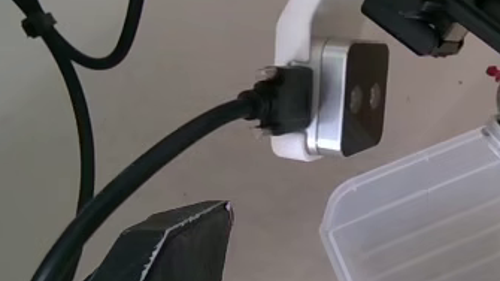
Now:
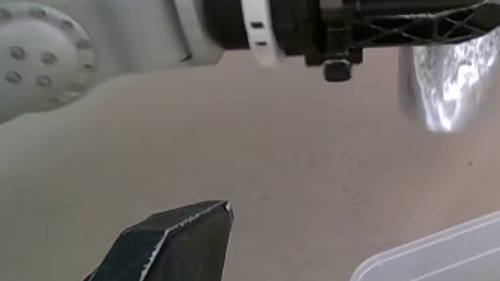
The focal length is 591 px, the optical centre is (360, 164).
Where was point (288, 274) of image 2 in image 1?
[270, 204]
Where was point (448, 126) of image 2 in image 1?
hidden
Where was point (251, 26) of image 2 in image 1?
moved
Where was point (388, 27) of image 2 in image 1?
moved
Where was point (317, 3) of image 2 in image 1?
moved
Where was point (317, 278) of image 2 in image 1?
[299, 207]
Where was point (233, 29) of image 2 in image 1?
moved
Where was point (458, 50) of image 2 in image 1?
moved
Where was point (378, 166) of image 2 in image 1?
hidden
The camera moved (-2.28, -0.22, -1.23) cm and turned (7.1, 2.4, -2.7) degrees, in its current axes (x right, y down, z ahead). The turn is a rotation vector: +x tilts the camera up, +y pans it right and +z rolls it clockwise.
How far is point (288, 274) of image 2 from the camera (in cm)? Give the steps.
Same point in image 1: (270, 204)
Lens distortion: small
Corrected for the turn = (270, 204) rotated by (-7.1, -2.4, 2.7) degrees = (239, 274)
Disparity in x = 239 - 288 = -49 px
Pixels from centre = 239 - 360 = -121 px
Depth = (focal length × move right - pixels from centre × move ahead) / disparity = (591 × (-2.28) - (-121) × (-1.23)) / (-49) = (-1347.48 - 148.83) / (-49) = -1496.31 / (-49) = 30.5 cm
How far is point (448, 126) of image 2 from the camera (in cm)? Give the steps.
Same point in image 1: hidden, so can't triangulate
Estimated depth ≈ 29.9 cm
